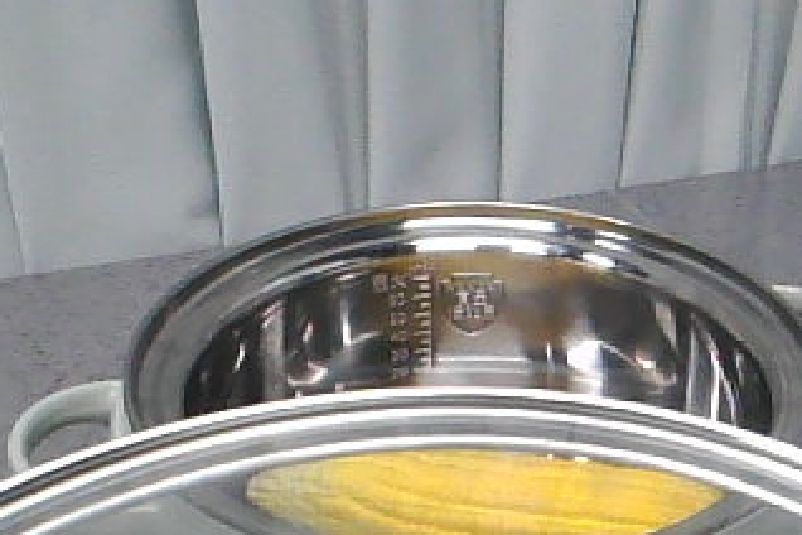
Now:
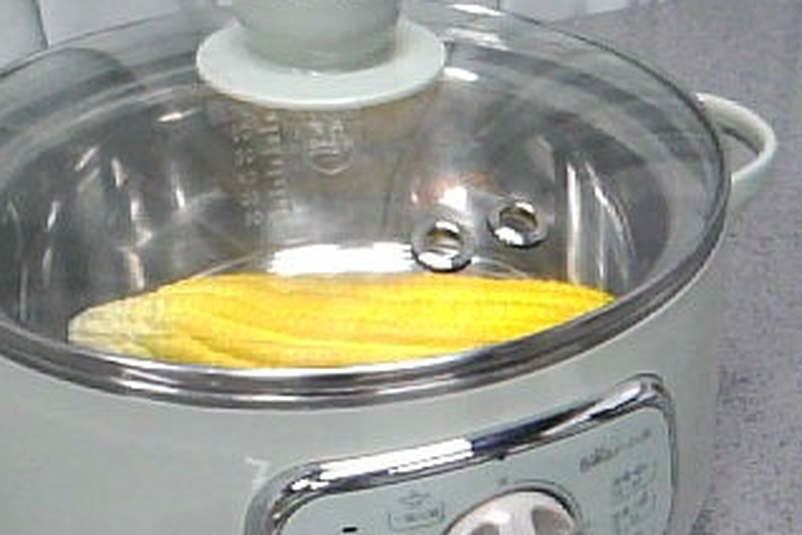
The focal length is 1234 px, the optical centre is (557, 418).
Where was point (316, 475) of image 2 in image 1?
out of view
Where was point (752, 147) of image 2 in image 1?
out of view
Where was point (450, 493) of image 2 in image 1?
out of view
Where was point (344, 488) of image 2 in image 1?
out of view
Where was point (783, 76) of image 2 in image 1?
out of view
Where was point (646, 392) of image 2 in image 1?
out of view
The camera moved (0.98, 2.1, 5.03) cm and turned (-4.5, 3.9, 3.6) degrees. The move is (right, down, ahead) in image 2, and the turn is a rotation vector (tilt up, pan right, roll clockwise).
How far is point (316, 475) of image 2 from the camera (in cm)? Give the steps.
In image 1: out of view, so can't triangulate
Depth ≈ 28.7 cm
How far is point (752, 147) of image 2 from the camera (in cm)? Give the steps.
In image 1: out of view, so can't triangulate
Depth ≈ 42.7 cm
